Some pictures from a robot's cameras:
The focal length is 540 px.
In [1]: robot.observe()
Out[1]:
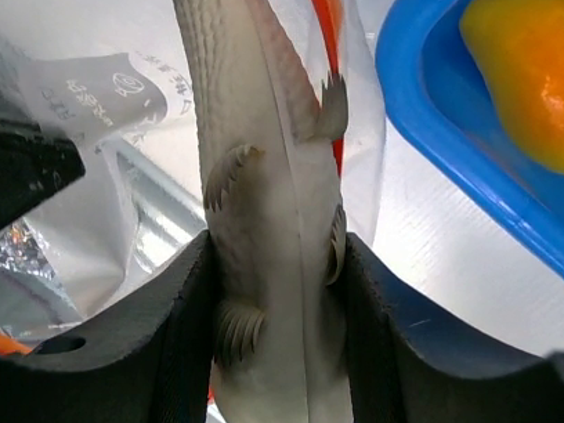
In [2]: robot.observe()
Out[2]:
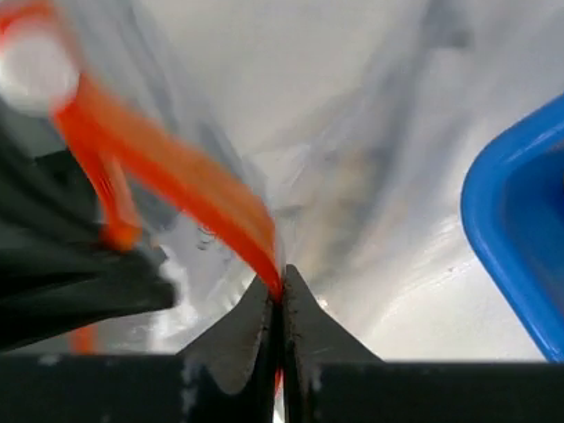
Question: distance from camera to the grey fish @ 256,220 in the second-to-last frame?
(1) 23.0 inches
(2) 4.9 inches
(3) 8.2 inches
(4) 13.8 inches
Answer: 2

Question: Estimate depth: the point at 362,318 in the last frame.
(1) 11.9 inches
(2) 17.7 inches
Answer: 2

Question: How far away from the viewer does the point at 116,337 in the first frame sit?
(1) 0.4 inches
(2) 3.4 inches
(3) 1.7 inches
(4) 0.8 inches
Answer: 2

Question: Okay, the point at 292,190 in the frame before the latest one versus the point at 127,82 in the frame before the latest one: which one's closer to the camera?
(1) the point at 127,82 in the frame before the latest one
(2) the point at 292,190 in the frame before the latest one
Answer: 2

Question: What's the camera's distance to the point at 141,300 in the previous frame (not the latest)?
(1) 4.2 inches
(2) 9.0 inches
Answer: 1

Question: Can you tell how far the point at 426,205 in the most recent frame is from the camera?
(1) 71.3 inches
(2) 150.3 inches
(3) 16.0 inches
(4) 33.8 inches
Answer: 3

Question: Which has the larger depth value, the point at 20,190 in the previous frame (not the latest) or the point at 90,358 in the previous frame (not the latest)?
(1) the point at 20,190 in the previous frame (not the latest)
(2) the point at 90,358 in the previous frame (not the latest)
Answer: 1

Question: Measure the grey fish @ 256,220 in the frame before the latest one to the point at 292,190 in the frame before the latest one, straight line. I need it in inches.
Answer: 0.4 inches

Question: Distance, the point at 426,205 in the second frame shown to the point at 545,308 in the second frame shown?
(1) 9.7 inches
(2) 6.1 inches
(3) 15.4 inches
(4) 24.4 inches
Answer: 2

